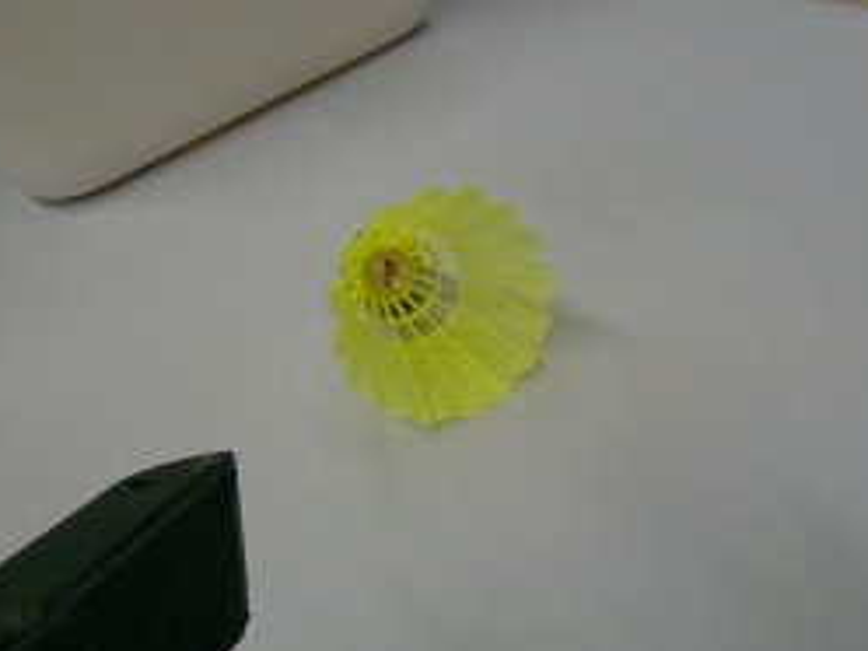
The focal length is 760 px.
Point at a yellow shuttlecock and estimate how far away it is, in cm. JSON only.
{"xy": [439, 295], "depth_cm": 24.2}
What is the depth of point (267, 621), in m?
0.185
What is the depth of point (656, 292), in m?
0.241
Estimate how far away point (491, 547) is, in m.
0.187
